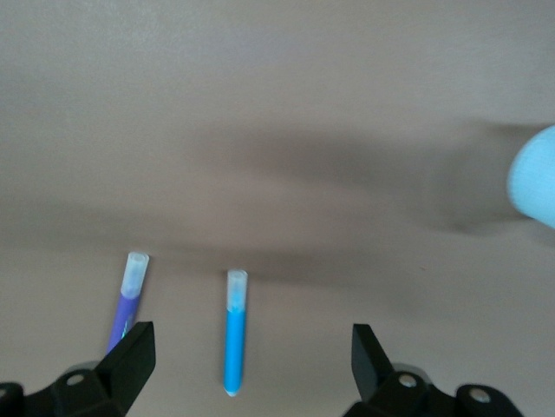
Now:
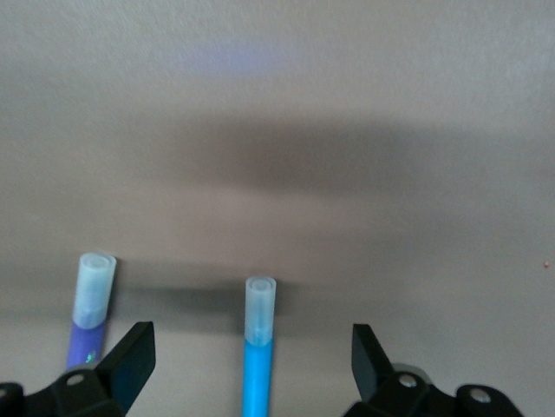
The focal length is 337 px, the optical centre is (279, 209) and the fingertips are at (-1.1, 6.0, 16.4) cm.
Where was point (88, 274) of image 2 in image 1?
[132, 265]
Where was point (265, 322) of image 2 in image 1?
[239, 298]
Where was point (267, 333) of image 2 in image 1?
[241, 305]
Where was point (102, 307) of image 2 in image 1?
[139, 286]
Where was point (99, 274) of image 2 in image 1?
[138, 265]
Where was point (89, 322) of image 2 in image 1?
[130, 294]
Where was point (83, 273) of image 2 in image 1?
[129, 263]
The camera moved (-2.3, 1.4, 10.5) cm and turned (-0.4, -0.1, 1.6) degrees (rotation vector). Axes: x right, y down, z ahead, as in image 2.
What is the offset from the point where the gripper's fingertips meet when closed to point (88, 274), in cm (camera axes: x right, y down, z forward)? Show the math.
In image 1: (132, 265)
Lens distortion: small
With the camera's turn undone = (132, 265) rotated by (0.4, 0.1, -1.6) degrees = (134, 267)
Parallax in x = 134 - 88 = 46 px
Pixels from centre = 134 - 279 = -145 px
Depth = (focal length · move right - pixels from centre · move ahead) / parallax = (337 · (-2.3) - (-145) · 10.5) / 46 = (-775.1 - (-1522.5)) / 46 = 747.4 / 46 = 16.2 cm
Right of the camera = (x - centre x) · depth / focal length = (88 - 279) · 16.2 / 337 = -9.2 cm
Down from the camera = (y - centre y) · depth / focal length = (274 - 209) · 16.2 / 337 = 3.1 cm
From the fingertips = (right, down, depth) - fingertips = (-9.2, 3.1, 16.2) - (-1.1, 6.0, 16.4) = (-8.1, -2.9, -0.2) cm
Between the fingers? no
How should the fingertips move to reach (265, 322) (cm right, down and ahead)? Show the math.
In image 1: (239, 298)
Lens distortion: small
With the camera's turn undone = (239, 298) rotated by (0.4, 0.1, -1.6) degrees = (242, 297)
Parallax in y = 297 - 322 = -25 px
Pixels from centre = 297 - 209 = 88 px
Depth = (focal length · move down - pixels from centre · move ahead) / parallax = (337 · 1.4 - 88 · 10.5) / (-25) = (471.8 - 924) / (-25) = -452.2 / (-25) = 18.1 cm
Right of the camera = (x - centre x) · depth / focal length = (265 - 279) · 18.1 / 337 = -0.8 cm
Down from the camera = (y - centre y) · depth / focal length = (322 - 209) · 18.1 / 337 = 6.1 cm
From the fingertips = (right, down, depth) - fingertips = (-0.8, 6.1, 18.1) - (-1.1, 6.0, 16.4) = (0.3, 0.1, 1.7) cm
Between the fingers? no
